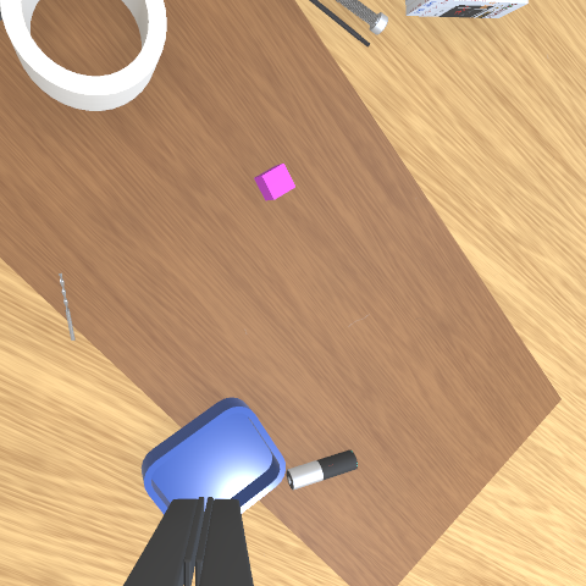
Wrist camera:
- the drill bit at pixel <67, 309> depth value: 376 millimetres
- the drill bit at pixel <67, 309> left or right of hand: left
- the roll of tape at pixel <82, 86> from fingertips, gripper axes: 97 millimetres to the left / 176 millimetres up / 207 millimetres forward
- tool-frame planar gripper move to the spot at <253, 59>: 13 millimetres to the right / 229 millimetres up
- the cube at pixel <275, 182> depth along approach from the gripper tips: 281 millimetres
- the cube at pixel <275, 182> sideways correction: 30 millimetres to the right
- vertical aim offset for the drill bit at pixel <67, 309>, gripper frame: 30 millimetres up
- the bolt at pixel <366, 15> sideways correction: 107 millimetres to the right
